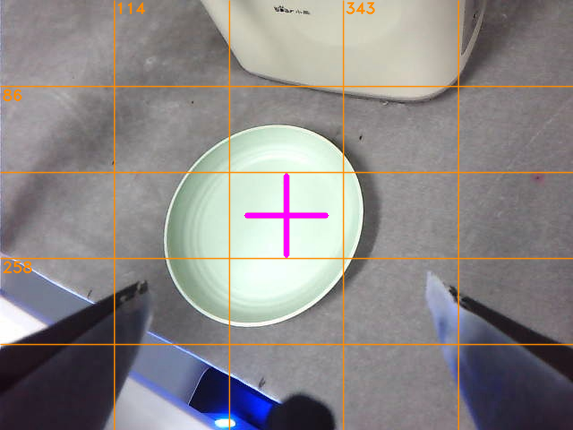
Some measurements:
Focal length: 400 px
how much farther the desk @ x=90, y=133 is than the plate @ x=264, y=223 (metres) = 0.122
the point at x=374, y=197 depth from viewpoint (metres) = 0.374
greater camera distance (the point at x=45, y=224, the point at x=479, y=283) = point at x=45, y=224
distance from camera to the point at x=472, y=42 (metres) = 0.358
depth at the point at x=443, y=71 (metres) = 0.345
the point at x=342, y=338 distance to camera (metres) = 0.341
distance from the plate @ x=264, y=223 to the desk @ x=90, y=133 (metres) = 0.282
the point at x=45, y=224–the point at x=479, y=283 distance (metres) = 0.473
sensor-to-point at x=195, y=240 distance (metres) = 0.405
